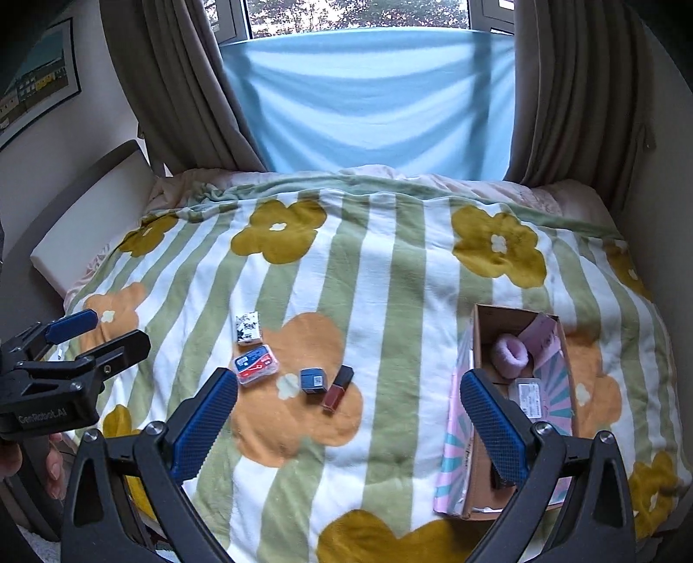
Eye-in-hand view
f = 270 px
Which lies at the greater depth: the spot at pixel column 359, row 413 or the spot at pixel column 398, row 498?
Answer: the spot at pixel column 359, row 413
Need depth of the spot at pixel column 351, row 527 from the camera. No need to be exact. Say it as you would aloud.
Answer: ten inches
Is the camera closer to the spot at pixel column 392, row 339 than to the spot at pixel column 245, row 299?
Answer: yes
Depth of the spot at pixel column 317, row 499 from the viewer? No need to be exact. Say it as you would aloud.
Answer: twelve inches
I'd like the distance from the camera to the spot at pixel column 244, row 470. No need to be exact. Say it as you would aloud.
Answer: thirteen inches
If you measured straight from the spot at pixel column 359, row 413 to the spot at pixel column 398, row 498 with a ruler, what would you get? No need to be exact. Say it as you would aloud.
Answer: six inches
